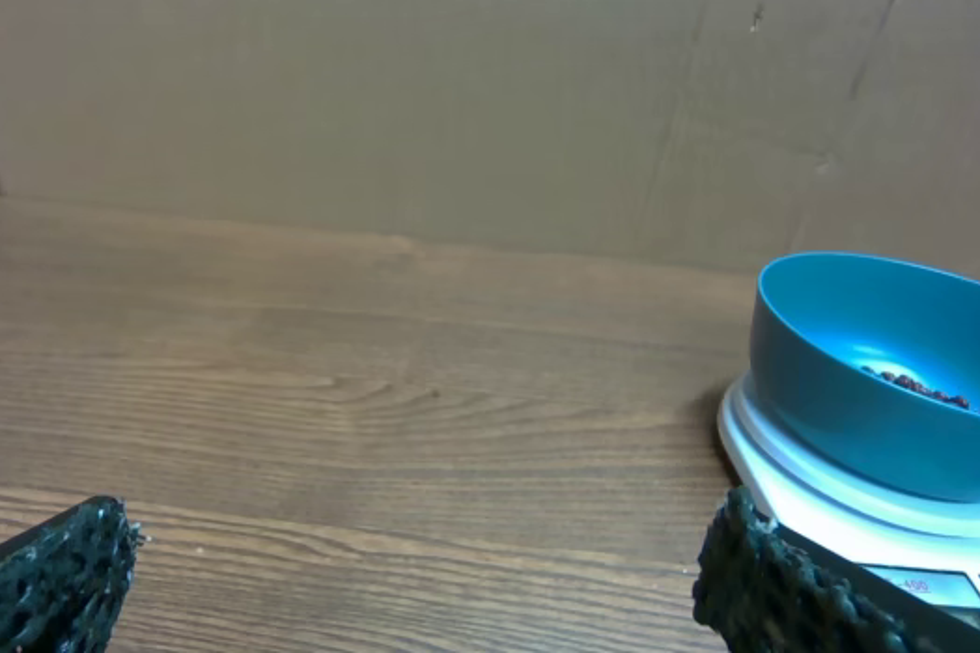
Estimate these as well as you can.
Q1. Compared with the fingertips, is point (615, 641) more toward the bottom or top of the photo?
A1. bottom

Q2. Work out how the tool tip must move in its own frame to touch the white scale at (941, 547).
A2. 9.6 inches right, 6.0 inches down, 5.4 inches forward

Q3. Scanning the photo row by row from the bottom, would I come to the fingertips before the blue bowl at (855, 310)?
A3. yes

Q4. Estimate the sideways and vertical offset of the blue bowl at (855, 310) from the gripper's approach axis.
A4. 10.9 inches right, 3.7 inches down

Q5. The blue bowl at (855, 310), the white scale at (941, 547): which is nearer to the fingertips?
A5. the white scale

